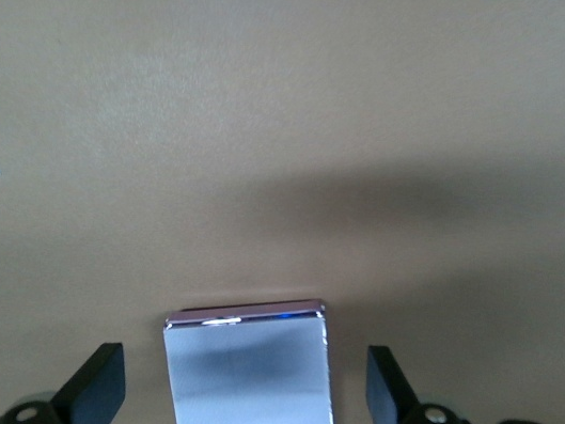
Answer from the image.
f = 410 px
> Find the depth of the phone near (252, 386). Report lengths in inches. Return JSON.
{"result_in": 7}
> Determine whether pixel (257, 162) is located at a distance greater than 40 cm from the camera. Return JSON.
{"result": false}
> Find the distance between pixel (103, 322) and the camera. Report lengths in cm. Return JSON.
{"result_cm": 20}
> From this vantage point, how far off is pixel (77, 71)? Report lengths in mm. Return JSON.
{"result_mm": 186}
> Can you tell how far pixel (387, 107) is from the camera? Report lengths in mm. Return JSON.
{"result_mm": 183}
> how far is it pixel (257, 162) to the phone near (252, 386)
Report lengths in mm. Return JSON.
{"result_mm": 102}
